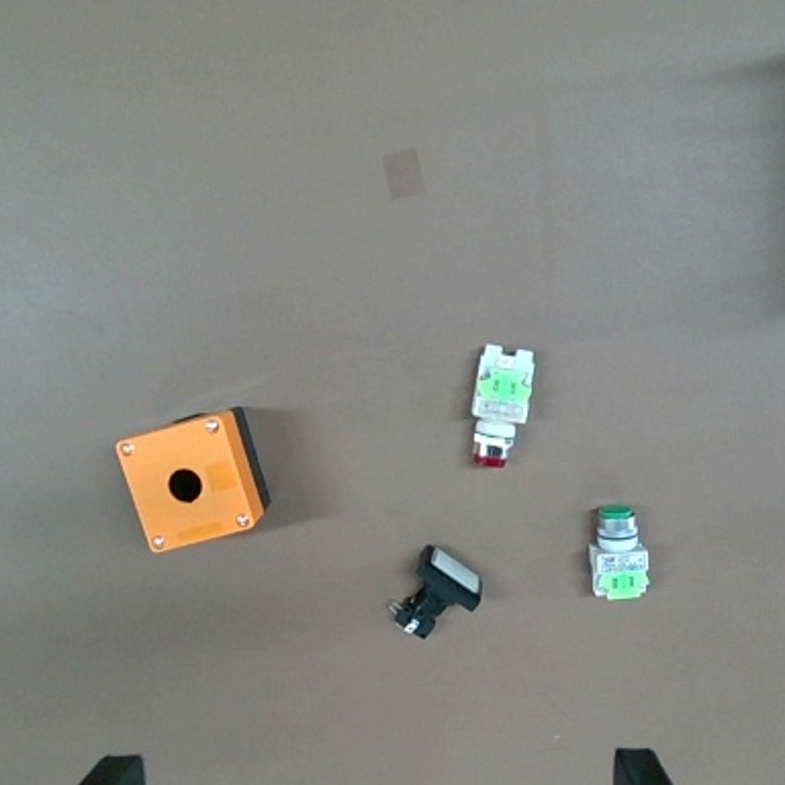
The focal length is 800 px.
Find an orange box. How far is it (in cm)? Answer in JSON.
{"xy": [195, 477], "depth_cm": 51.4}
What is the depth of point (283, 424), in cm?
56.5
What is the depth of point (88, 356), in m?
0.553
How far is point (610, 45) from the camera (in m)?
0.521
